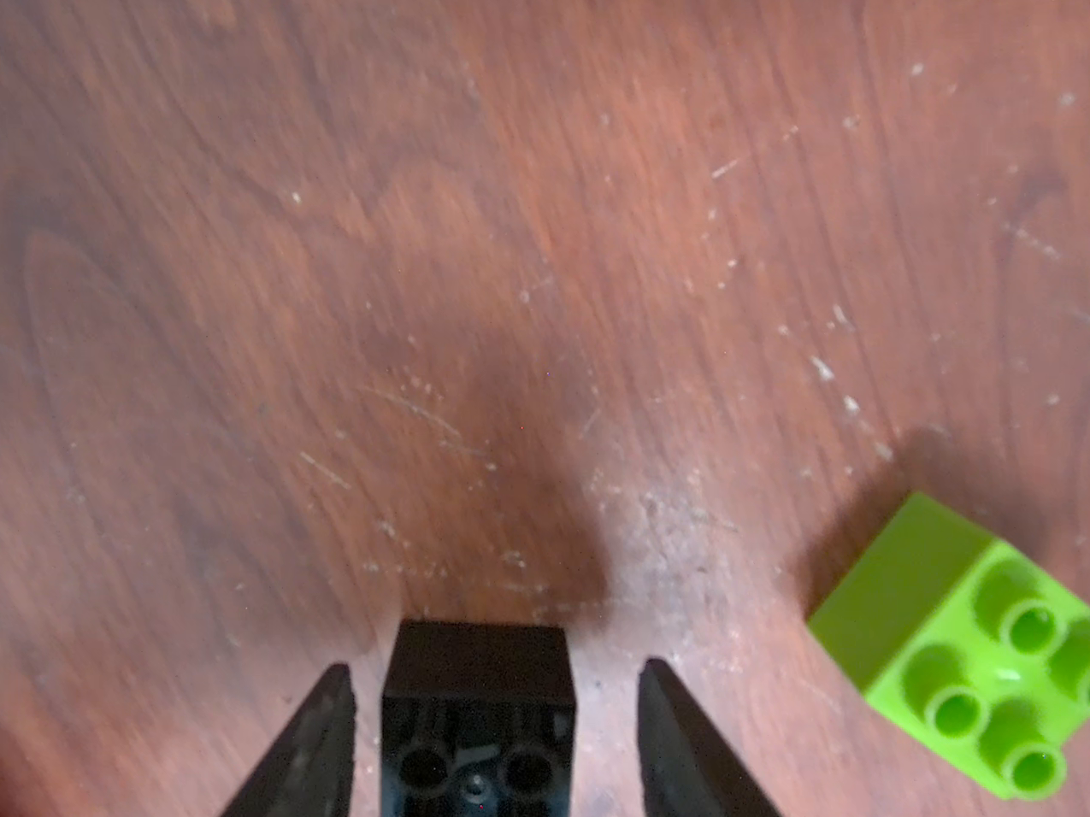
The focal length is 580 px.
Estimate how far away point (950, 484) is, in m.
0.11
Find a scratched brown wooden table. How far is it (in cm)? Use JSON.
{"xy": [493, 183], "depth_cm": 9.9}
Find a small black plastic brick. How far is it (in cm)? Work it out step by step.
Location: (478, 723)
Opposite edges: (381, 736), (573, 738)
Apparent size = sqrt((573 - 381)^2 + (738 - 736)^2) = 192 px
True size ≈ 2.9 cm
Depth = focal length * true size / apparent size = 580 * 2.9 / 192 = 8.8 cm
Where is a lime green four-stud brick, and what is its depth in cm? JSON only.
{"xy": [972, 644], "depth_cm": 9.1}
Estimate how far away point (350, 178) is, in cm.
9.9
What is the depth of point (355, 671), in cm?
11.4
